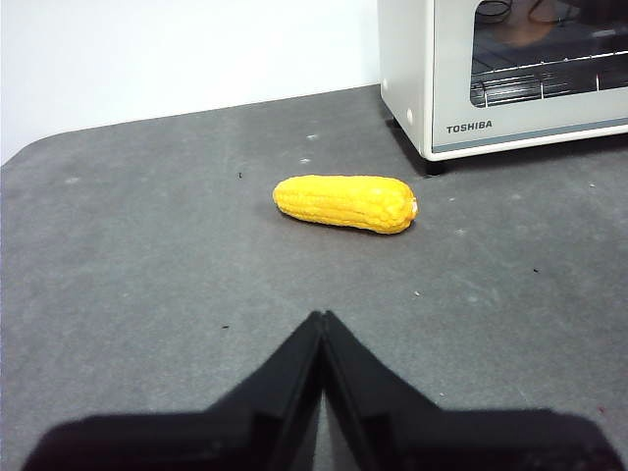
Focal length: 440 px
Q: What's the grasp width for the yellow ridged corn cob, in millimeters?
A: roughly 42 millimeters
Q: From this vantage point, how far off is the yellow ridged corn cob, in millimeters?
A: Estimated at 346 millimeters.
